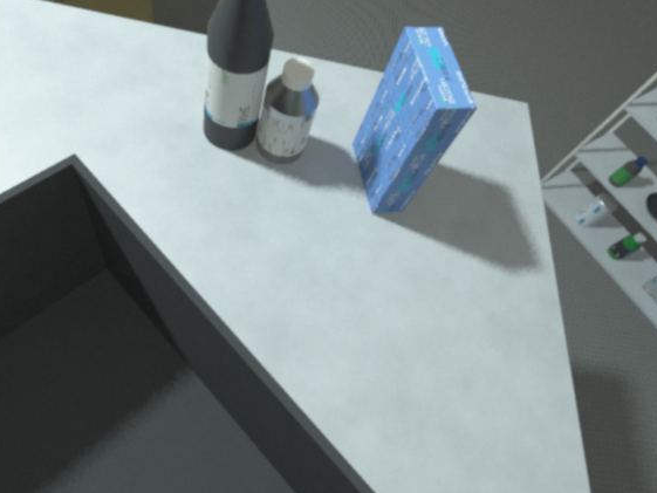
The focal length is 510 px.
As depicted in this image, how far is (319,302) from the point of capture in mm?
505

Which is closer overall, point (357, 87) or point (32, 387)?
point (32, 387)

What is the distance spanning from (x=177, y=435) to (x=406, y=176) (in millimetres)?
314

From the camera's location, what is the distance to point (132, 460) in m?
0.40

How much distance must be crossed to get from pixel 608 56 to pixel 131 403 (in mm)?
2524

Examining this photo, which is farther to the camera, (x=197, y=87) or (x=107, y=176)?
(x=197, y=87)

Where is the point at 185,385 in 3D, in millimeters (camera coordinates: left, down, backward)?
(123, 120, -437)

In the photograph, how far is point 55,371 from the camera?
41.5cm

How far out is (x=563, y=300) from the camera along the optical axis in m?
1.68

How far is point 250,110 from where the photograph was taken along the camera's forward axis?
51.3 cm

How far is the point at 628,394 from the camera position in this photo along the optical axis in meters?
1.58

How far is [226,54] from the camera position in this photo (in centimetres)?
44.3

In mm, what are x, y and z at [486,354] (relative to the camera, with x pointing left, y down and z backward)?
(-155, 106, -525)

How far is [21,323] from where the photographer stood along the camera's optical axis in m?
0.42

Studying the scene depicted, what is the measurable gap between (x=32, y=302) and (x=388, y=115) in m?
0.36

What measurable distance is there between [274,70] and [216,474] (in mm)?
458

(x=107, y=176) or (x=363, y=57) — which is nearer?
(x=107, y=176)
